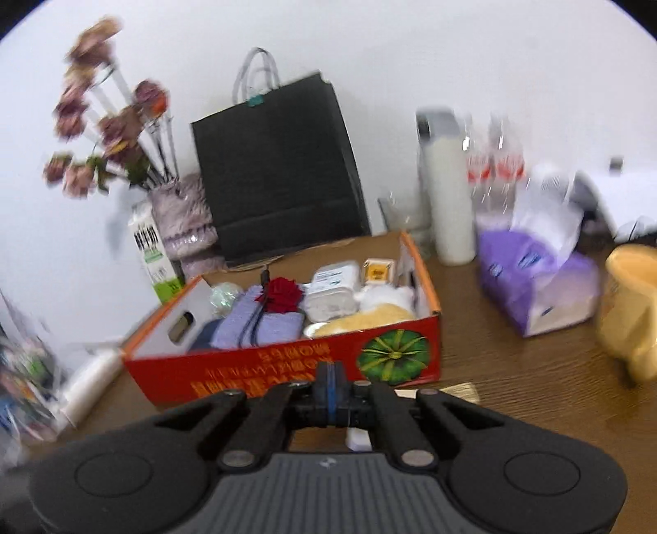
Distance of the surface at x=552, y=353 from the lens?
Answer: Maybe 9.1 in.
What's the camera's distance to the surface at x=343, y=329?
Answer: The depth is 10.2 in.
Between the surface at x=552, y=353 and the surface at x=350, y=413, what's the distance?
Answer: It's about 9.8 in.
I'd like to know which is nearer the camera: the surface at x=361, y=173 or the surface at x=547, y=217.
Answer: Closer: the surface at x=547, y=217
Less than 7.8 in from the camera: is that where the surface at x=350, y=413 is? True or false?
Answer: True.
